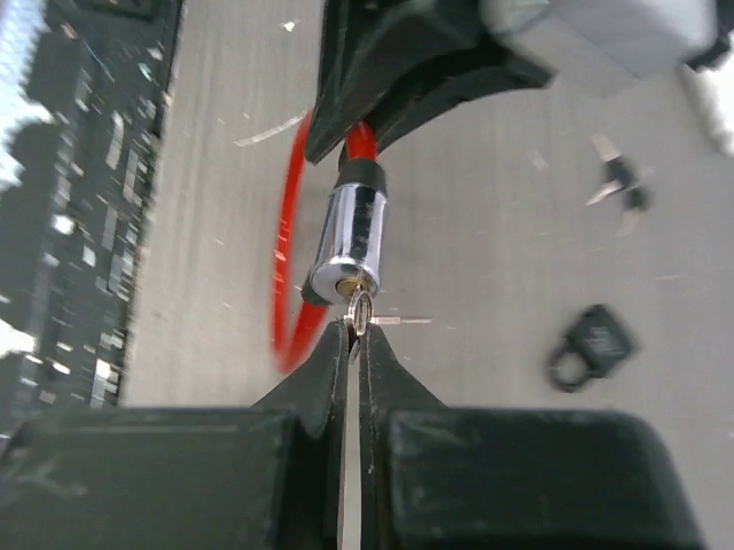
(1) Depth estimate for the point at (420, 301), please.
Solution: Around 41.4 centimetres.
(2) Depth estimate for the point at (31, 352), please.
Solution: Around 33.5 centimetres.
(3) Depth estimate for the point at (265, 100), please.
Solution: Around 42.6 centimetres.
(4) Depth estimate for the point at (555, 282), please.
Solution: Around 45.1 centimetres.
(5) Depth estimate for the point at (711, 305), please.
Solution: Around 48.8 centimetres.
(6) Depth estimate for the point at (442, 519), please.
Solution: Around 2.9 centimetres.
